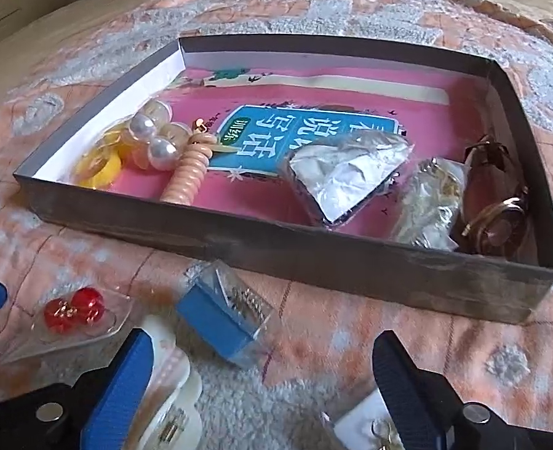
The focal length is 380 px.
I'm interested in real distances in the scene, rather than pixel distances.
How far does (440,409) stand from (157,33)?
22.07 inches

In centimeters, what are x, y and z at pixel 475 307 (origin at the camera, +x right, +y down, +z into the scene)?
(8.7, 3.5, 14.6)

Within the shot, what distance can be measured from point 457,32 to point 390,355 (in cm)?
48.6

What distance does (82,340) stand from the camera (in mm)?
146

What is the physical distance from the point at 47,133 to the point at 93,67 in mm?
148

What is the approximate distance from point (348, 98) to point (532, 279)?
209mm

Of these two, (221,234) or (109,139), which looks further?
(109,139)

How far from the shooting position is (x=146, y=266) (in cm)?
18.7

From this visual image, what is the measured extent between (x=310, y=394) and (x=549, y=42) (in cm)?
60.6

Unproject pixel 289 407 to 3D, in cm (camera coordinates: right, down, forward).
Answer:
(0.6, 7.4, 14.0)

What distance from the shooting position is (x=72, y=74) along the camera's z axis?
0.447 meters

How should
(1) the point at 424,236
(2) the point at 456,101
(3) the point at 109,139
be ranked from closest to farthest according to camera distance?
1. (1) the point at 424,236
2. (3) the point at 109,139
3. (2) the point at 456,101

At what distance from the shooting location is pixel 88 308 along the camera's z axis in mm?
155

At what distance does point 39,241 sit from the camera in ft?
0.677

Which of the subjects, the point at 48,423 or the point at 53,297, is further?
the point at 53,297

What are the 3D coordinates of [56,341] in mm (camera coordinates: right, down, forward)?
(-106, 55, 154)

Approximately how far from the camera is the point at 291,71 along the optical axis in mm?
328

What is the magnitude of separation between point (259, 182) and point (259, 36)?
0.182 meters

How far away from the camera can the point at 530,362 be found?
0.130 meters

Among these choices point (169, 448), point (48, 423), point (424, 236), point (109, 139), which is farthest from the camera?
point (109, 139)

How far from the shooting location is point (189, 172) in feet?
0.695

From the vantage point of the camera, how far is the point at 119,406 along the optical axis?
0.270 ft
